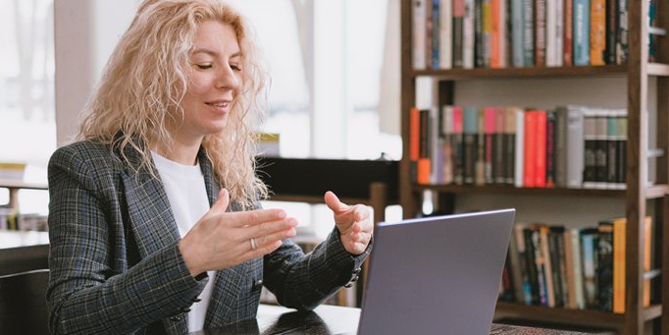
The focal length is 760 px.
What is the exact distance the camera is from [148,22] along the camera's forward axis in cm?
149

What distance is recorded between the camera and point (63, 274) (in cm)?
122

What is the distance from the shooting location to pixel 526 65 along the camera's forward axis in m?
2.57

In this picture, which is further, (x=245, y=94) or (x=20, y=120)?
(x=20, y=120)

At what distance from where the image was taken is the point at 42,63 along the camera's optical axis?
457 centimetres

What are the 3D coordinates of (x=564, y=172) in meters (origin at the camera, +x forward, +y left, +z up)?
(2.53, -0.76, -0.02)

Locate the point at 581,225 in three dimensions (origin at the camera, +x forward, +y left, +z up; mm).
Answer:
(2754, -884, -207)

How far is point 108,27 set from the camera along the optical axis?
2.85 m

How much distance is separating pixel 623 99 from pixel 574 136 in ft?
0.91

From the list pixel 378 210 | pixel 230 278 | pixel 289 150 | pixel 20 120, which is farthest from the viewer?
pixel 20 120

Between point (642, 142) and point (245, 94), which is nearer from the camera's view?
point (245, 94)

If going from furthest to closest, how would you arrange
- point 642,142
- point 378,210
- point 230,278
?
1. point 378,210
2. point 642,142
3. point 230,278

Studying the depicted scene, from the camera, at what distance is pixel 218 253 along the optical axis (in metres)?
1.08

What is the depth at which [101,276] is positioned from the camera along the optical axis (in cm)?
126

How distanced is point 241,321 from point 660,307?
5.60 feet

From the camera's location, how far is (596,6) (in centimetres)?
242

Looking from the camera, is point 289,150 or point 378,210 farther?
point 289,150

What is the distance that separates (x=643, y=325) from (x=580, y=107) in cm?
72

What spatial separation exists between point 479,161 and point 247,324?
153 cm

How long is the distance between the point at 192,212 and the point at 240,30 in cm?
38

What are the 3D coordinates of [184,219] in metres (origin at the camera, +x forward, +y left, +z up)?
(1.48, 0.29, -0.10)

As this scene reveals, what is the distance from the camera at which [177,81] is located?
1.45m

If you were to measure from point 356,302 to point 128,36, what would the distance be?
1.73 meters
